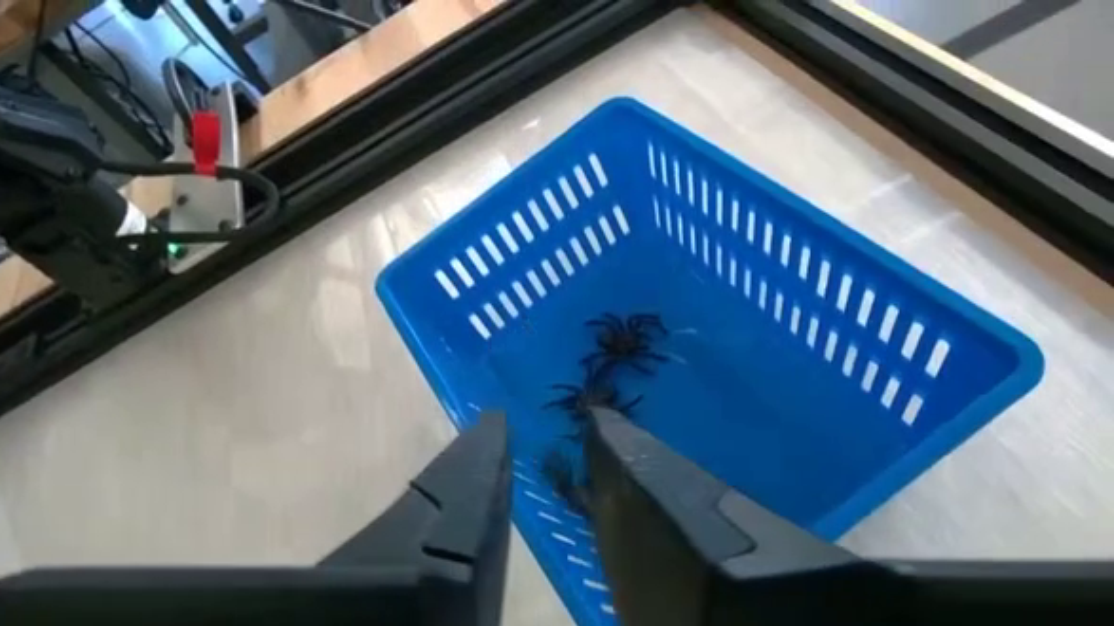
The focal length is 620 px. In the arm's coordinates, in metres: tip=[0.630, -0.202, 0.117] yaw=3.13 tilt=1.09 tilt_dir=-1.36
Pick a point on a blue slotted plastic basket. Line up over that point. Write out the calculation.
Blue slotted plastic basket: pixel (792, 285)
Going straight down, the gripper lands at: (674, 605)
Offset right in the picture ≈ 0.057 m
Offset up in the picture ≈ 0.078 m
Picture right, in the arm's axes = (cos(yaw), sin(yaw)) = (cos(3.13), sin(3.13)) = (-1.000, 0.012)
Picture up, in the arm's axes = (-sin(yaw), cos(yaw)) = (-0.012, -1.000)
Move = offset right · picture right + offset up · picture up = 0.057 · (-1.000, 0.012) + 0.078 · (-0.012, -1.000) = (-0.058, -0.077) m
New position = tip + move = (0.630, -0.202) + (-0.058, -0.077) = (0.572, -0.279) m
Length of the move = √((-0.058)² + (-0.077)²) = 0.096 m
Lined up before the move (within 0.02 m)? 0.096 ≥ 0.02, so no
